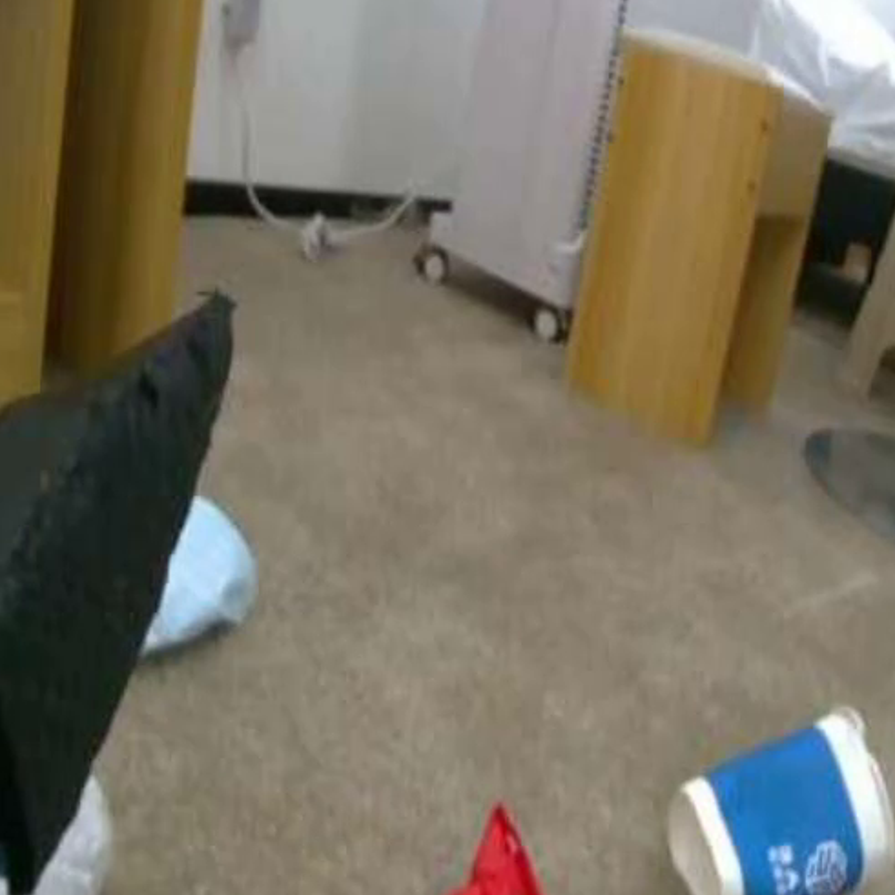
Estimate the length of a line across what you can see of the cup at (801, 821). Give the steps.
Physical size: about 13.4 cm
Opposite edges: (680, 878), (885, 783)
Apparent size = sqrt((885 - 680)^2 + (878 - 783)^2) = 226 px
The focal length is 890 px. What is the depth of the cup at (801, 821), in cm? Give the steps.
Distance from the camera = focal length * physical size / apparent size = 890 * 13.4 / 226 = 52.8 cm
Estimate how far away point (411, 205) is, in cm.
207.2
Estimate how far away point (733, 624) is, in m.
0.860
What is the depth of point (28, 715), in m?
0.072
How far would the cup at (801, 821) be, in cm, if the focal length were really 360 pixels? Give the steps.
Distance from the camera = focal length * physical size / apparent size = 360 * 13.4 / 226 = 21.3 cm
